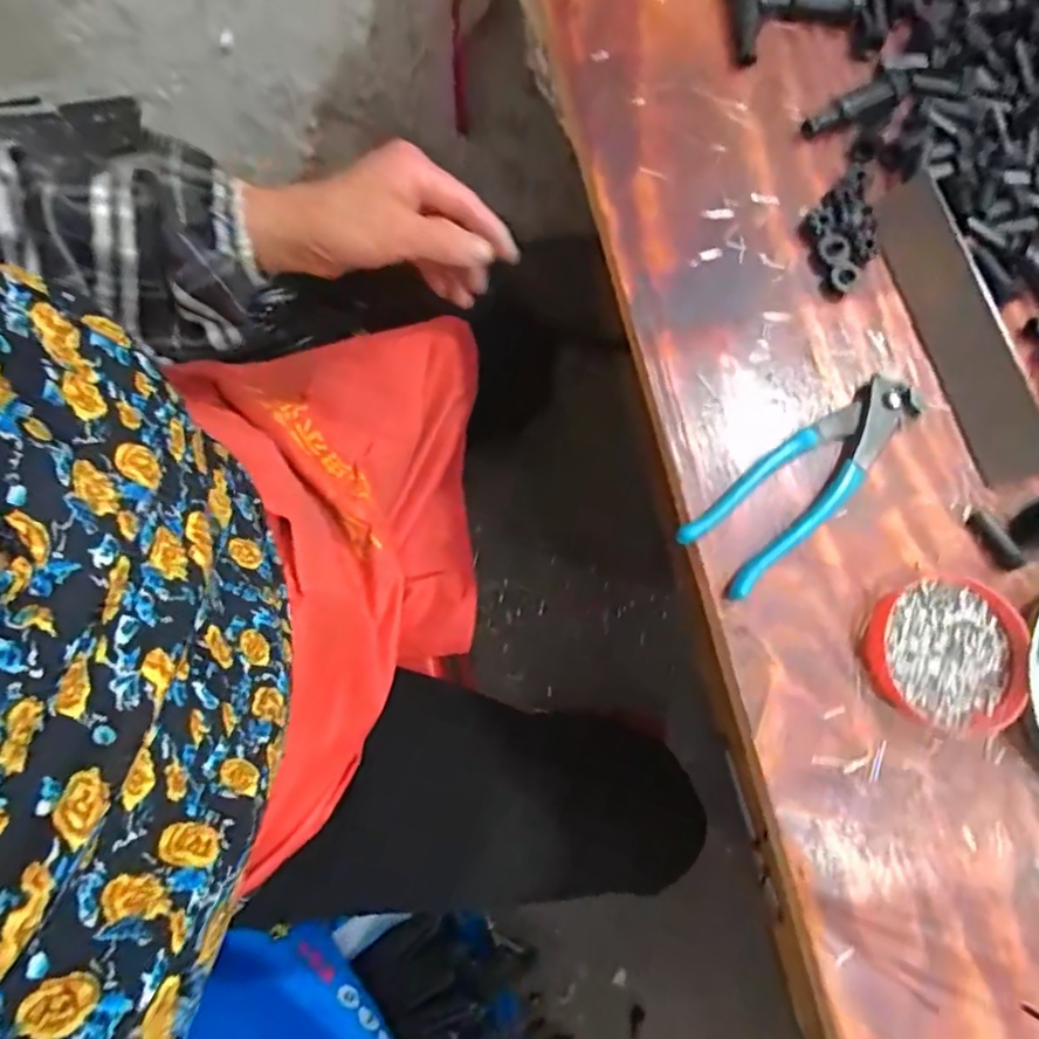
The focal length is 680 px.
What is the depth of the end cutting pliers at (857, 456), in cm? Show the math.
Edges: (730, 579), (922, 410)
Real size parallel to the image plane ≈ 14.2 cm
Apparent size = √((922 − 730)² + (579 − 410)²) = 256 px
Distance from the camera = focal length × real size / apparent size = 680 × 14.2 / 256 = 37.7 cm
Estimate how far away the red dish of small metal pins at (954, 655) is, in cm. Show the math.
Edges: (859, 655), (1029, 655)
Real size parallel to the image plane ≈ 9.0 cm
Apparent size = 1029 − 859 = 170 px
Distance from the camera = focal length × real size / apparent size = 680 × 9.0 / 170 = 36.0 cm
